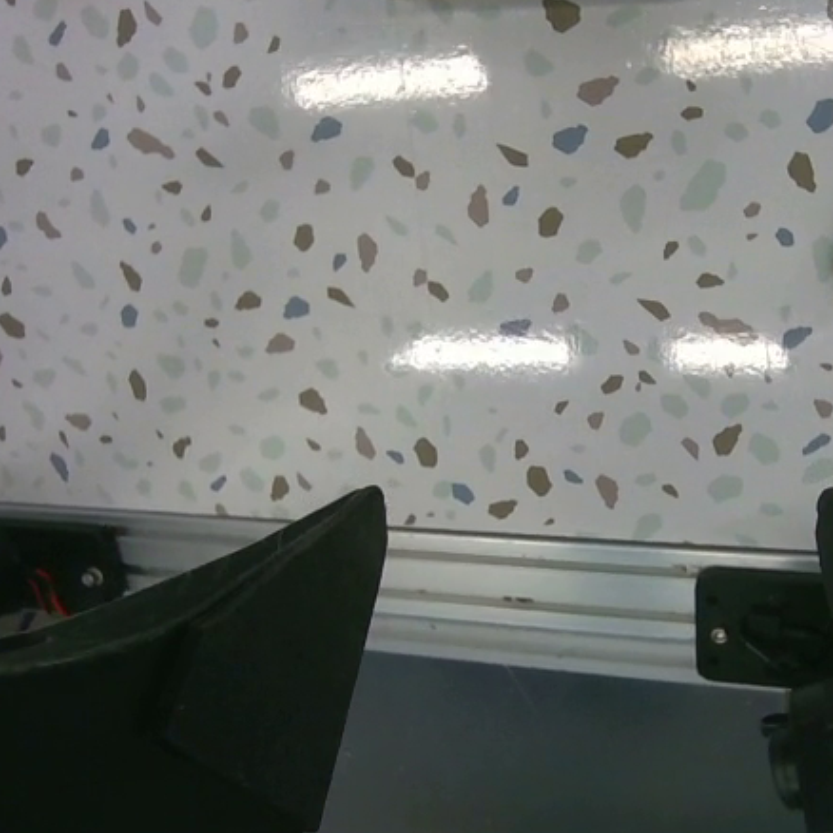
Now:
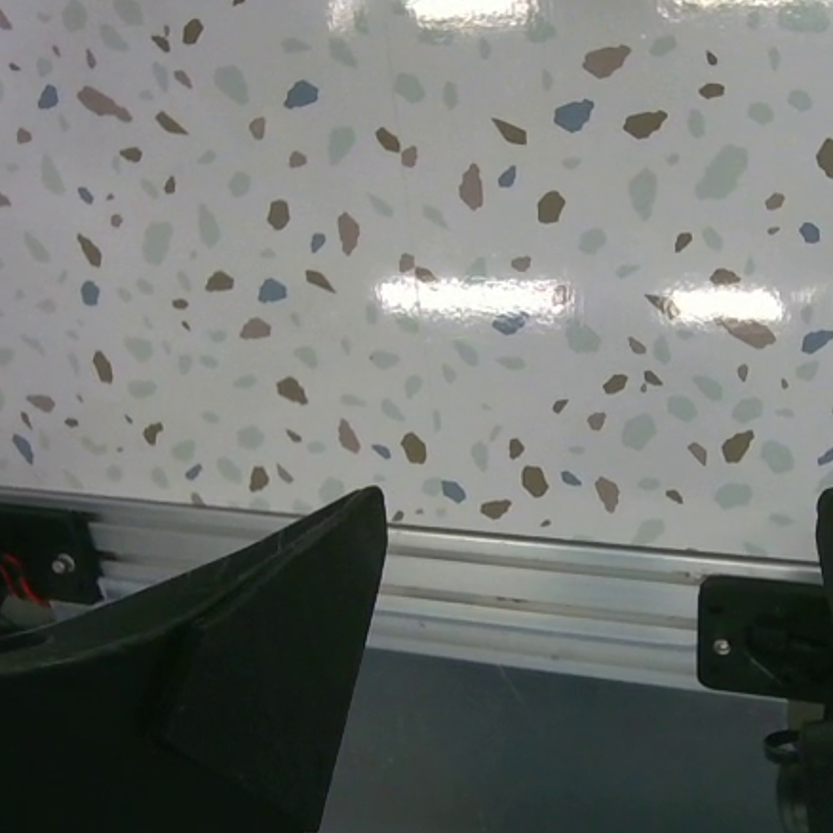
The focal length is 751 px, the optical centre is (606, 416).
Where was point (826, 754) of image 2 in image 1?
[812, 710]
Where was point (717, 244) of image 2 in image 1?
[702, 250]
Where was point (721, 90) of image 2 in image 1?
[700, 112]
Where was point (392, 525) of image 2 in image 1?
[403, 528]
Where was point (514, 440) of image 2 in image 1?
[519, 441]
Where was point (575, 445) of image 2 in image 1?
[576, 445]
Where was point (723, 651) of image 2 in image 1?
[720, 640]
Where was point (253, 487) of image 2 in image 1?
[274, 496]
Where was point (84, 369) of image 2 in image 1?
[120, 388]
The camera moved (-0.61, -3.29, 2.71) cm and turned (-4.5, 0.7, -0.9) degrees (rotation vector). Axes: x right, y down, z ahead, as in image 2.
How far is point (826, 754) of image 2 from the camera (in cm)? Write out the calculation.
Same point in image 1: (812, 710)
Lens distortion: small
With the camera's turn undone = (812, 710) rotated by (4.5, -0.7, 0.9) degrees = (793, 646)
Shift in y = 646 - 754 = -108 px
Pixels from centre = 646 - 416 = 230 px
Depth = (focal length * move down - pixels from centre * move ahead) / shift = (751 * (-3.29) - 230 * 2.71) / (-108) = (-2470.79 - 623.3) / (-108) = -3094.09 / (-108) = 28.6 cm
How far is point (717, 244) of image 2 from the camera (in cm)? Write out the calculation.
Same point in image 1: (702, 250)
Lens distortion: small
With the camera's turn undone = (702, 250) rotated by (4.5, -0.7, 0.9) degrees = (698, 189)
Shift in y = 189 - 244 = -55 px
Pixels from centre = 189 - 416 = -227 px
Depth = (focal length * move down - pixels from centre * move ahead) / shift = (751 * (-3.29) - (-227) * 2.71) / (-55) = (-2470.79 - (-615.17)) / (-55) = -1855.62 / (-55) = 33.7 cm
